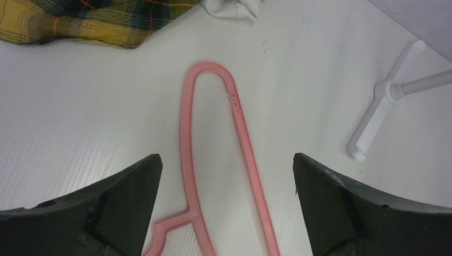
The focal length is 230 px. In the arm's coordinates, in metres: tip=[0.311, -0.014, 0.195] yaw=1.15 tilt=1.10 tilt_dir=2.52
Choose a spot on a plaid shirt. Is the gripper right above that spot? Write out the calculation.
Plaid shirt: at (113, 22)
Spot straight below the gripper: (179, 164)
Error right in the picture ≈ -0.091 m
Error up in the picture ≈ 0.167 m
Picture right, in the arm's axes = (cos(yaw), sin(yaw)) = (cos(1.15), sin(1.15)) = (0.408, 0.913)
Picture up, in the arm's axes = (-sin(yaw), cos(yaw)) = (-0.913, 0.408)
Move = error right × picture right + error up × picture up = -0.091 × (0.408, 0.913) + 0.167 × (-0.913, 0.408) = (-0.190, -0.015) m
Target = tip + move = (0.311, -0.014) + (-0.190, -0.015) = (0.121, -0.029) m
Distance to move = √((-0.190)² + (-0.015)²) = 0.191 m
Lined up (within 0.02 m)? 0.191 ≥ 0.02, so no
